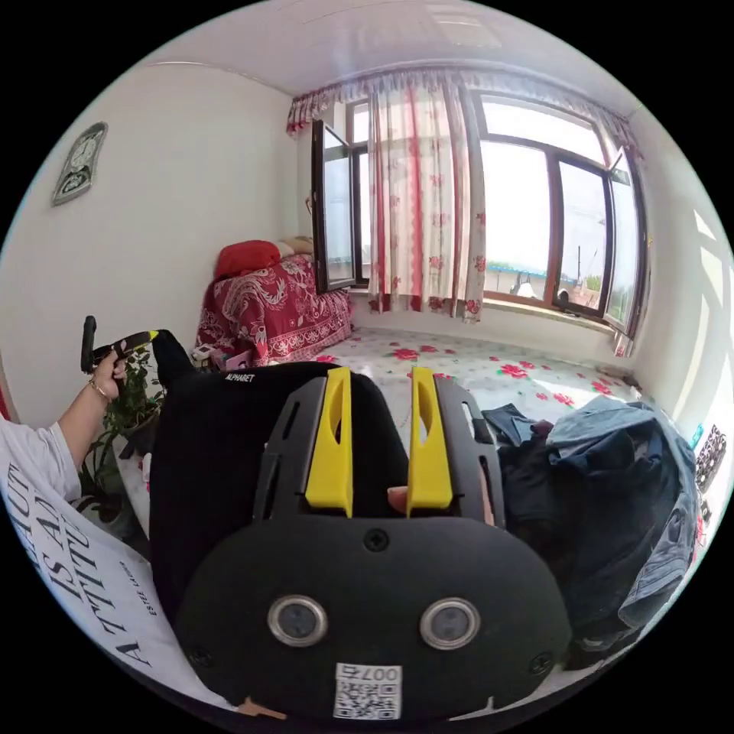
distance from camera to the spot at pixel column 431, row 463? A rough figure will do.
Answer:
7 cm.
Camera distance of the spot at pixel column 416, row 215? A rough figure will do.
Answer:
160 cm.
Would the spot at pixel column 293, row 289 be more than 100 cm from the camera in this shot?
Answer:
Yes.
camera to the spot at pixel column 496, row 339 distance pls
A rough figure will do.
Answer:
191 cm.
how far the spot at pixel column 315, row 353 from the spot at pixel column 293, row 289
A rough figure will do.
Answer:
54 cm.
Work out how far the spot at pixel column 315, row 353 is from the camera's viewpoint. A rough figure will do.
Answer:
174 cm.
